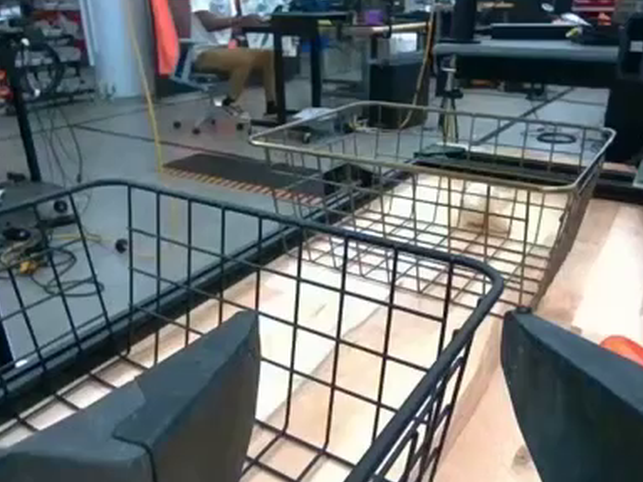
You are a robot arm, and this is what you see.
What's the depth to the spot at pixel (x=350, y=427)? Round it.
33 cm.
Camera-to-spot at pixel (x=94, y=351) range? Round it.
39 cm.
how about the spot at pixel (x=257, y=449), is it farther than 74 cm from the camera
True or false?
False.
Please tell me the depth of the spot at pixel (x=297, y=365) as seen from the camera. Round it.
39 cm.
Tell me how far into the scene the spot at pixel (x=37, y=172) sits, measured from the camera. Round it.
333 cm.
